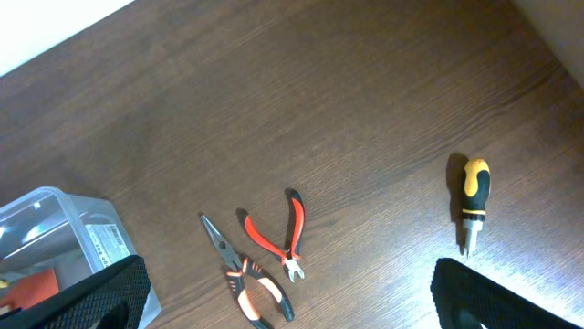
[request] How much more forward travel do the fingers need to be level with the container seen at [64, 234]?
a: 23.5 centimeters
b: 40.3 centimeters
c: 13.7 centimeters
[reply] a
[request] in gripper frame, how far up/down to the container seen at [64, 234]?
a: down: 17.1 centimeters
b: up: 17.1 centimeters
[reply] a
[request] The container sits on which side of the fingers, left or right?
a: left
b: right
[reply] a
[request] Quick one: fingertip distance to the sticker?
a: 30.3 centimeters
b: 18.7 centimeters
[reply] a
